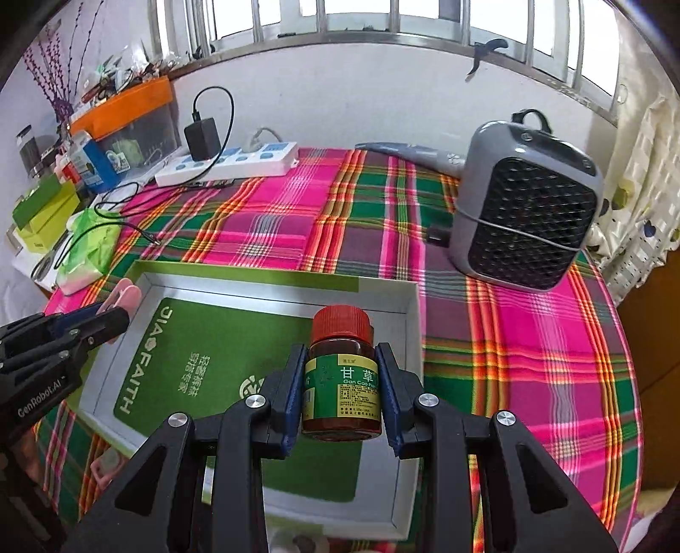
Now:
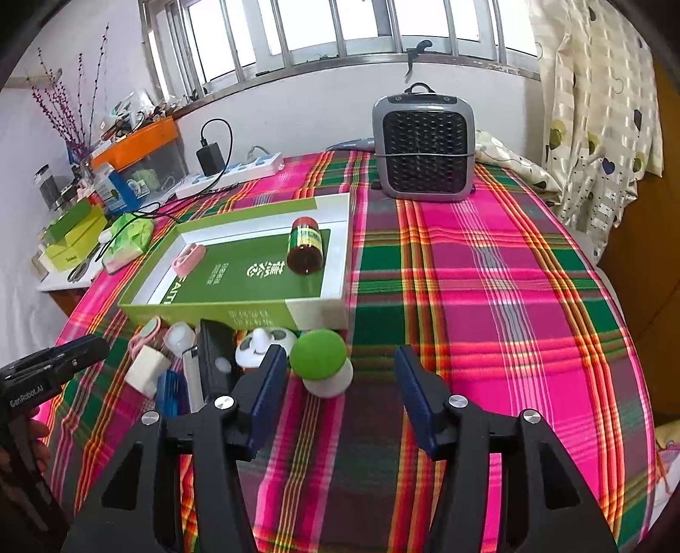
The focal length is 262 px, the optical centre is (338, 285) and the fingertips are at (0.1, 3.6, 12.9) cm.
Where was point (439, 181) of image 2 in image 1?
[534, 273]
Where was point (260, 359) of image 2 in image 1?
out of view
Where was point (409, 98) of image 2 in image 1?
[536, 140]
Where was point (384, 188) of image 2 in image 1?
[454, 255]
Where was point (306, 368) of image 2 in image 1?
out of view
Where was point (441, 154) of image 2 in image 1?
[552, 242]
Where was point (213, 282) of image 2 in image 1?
[188, 391]
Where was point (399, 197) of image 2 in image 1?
[471, 276]
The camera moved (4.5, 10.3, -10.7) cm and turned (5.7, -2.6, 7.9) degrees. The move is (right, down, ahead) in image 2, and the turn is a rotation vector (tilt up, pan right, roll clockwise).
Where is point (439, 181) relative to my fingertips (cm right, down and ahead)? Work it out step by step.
Match in image 1: (534, 273)
Lens distortion: too large to triangulate
Depth by eye ≈ 26.7 cm
Right of the camera ≈ 11.5 cm
Down from the camera ≈ -11.9 cm
Offset = (right, down, depth) - fingertips = (11.5, -11.9, 26.7) - (0.1, 3.6, 12.9) = (11.4, -15.5, 13.8) cm
Is that point where the fingertips would close? no
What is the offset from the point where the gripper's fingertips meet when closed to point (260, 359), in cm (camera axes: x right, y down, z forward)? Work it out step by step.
Match in image 1: out of view, so can't triangulate
Depth by eye ≈ 15.7 cm
Right of the camera ≈ -5.0 cm
Down from the camera ≈ 4.7 cm
Offset = (right, down, depth) - fingertips = (-5.0, 4.7, 15.7) - (0.1, 3.6, 12.9) = (-5.1, 1.1, 2.8) cm
Is that point where the fingertips would close? no
